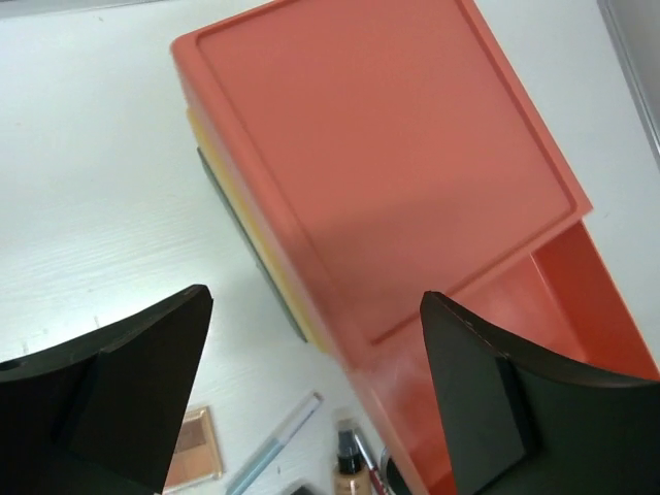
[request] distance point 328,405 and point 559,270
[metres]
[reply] 0.256 m.
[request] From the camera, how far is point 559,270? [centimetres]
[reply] 30.8 cm.
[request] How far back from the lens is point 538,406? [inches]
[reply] 2.6 in.
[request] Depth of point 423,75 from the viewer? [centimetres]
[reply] 24.2 cm.
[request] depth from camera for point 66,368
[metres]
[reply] 0.073 m.
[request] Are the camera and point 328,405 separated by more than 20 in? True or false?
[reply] False.
